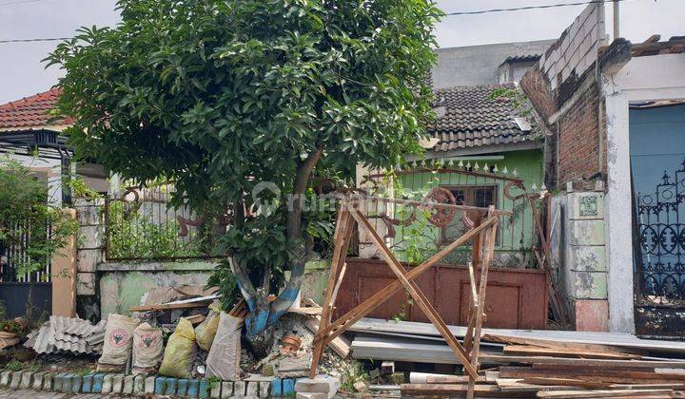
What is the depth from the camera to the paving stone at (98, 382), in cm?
519.9
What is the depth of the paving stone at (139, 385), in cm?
508.2
